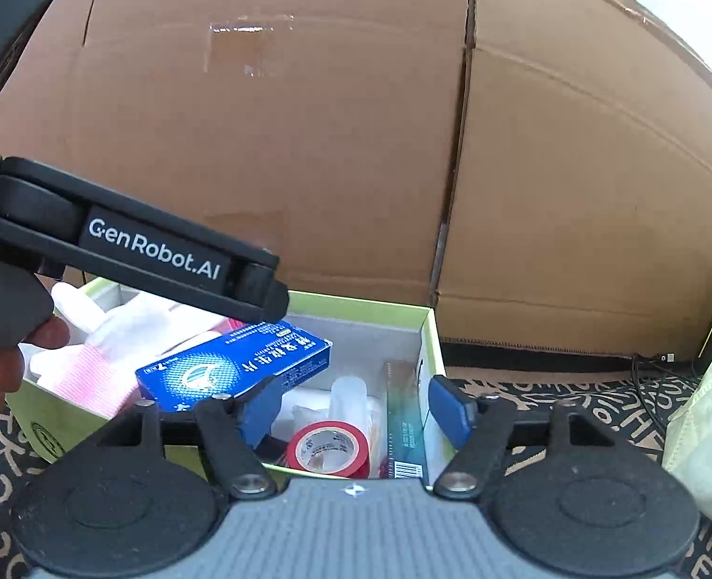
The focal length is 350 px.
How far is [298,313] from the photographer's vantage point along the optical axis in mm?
268

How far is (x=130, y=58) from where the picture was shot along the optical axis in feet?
0.675

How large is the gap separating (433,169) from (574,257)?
17.4 cm

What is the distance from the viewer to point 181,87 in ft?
0.740

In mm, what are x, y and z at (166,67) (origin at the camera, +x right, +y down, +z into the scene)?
(-153, -182, 216)

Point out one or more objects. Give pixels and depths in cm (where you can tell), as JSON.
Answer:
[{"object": "red tape roll", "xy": [330, 448], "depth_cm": 19.9}, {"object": "teal carton", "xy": [406, 424], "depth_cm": 20.9}, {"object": "green-rimmed box", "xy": [424, 335]}, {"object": "blue medicine carton", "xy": [235, 367], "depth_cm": 18.8}, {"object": "patterned rug", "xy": [595, 401], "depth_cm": 29.8}, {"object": "tall cardboard wall", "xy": [359, 141], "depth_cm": 26.0}]

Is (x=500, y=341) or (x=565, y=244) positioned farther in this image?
(x=500, y=341)

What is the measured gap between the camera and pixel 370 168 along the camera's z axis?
0.883ft

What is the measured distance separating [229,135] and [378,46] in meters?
0.137

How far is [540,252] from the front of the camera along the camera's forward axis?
0.304 metres

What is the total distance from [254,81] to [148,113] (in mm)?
93

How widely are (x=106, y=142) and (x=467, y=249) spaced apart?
1.101 ft

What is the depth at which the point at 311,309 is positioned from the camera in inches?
10.51

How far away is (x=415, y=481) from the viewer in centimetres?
5.7

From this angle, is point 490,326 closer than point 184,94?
No

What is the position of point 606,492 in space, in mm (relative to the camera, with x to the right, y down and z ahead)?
(45, 36, 43)

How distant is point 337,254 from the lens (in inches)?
11.64

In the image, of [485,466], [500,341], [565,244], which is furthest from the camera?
[500,341]
